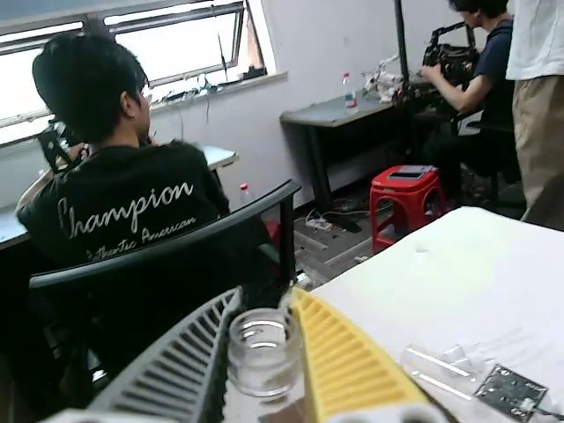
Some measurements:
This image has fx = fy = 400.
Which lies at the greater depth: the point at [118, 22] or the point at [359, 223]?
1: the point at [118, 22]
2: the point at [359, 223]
2
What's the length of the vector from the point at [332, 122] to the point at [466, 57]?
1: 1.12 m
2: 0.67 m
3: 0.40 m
2
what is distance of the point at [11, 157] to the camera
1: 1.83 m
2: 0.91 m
1
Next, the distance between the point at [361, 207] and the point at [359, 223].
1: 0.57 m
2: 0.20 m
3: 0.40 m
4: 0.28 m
2
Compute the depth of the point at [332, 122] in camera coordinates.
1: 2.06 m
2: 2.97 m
1
